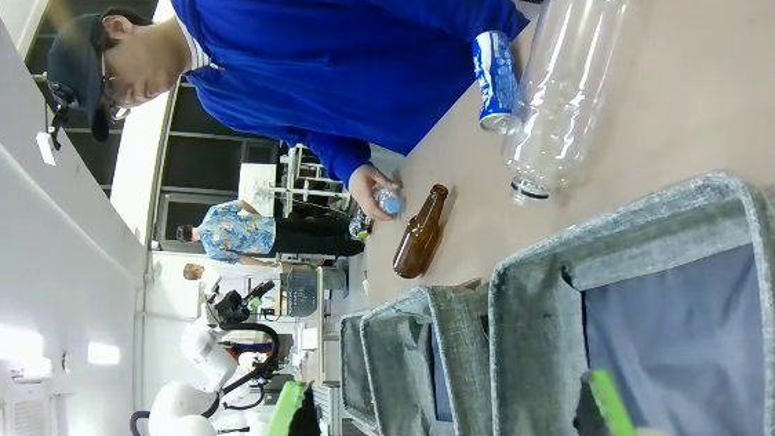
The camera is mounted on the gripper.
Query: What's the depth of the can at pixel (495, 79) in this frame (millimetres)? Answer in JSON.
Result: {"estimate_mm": 579}
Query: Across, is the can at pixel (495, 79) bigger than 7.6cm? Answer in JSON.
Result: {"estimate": false}
